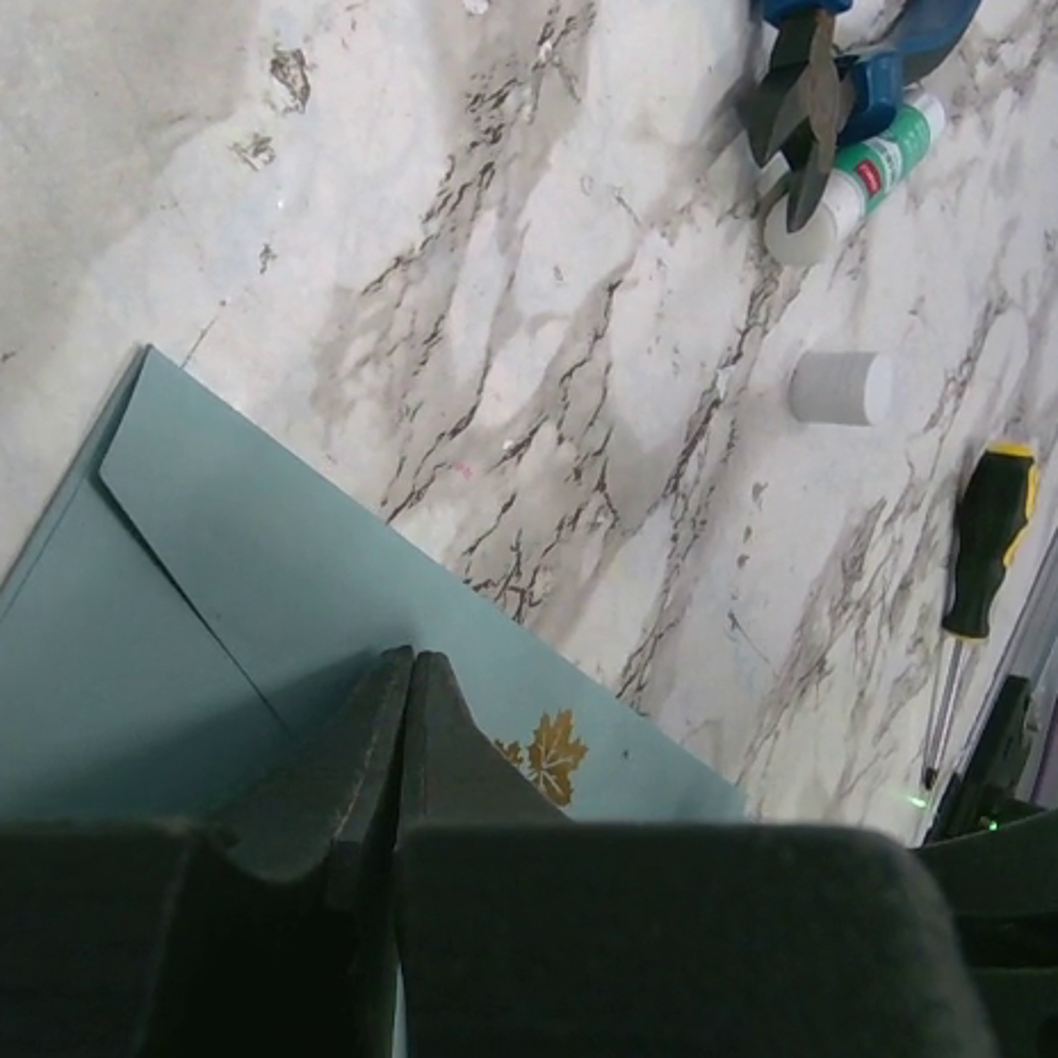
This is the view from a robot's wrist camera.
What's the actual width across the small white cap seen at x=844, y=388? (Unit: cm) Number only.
1.8
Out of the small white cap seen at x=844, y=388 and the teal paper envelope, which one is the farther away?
small white cap
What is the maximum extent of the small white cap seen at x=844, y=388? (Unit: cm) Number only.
2.7
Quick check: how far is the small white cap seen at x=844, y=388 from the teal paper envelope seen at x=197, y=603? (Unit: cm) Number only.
18.9
